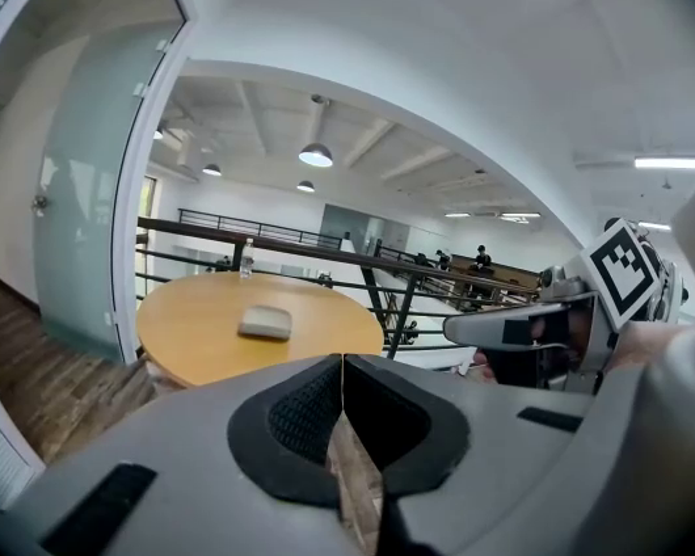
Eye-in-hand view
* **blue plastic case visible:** no
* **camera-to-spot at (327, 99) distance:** 2.14 m
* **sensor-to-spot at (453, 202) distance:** 6.55 m
